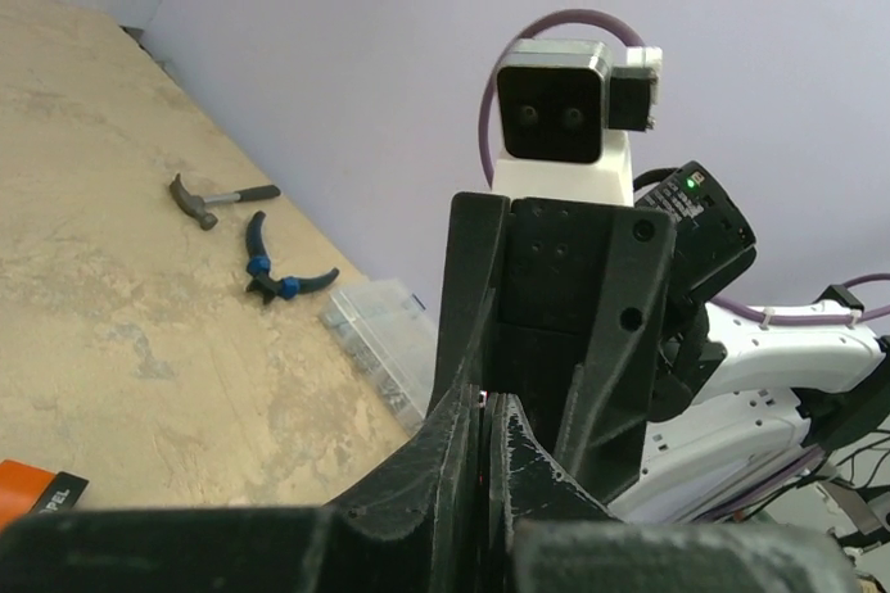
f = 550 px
Input: If we only count the gripper's forward direction, how far is the orange lock located at (10,497) from the fingertips?
Output: 0.037 meters
Input: How far do I need to slide sideways to line up with the orange lock located at (10,497)?
Output: left 0.252 meters
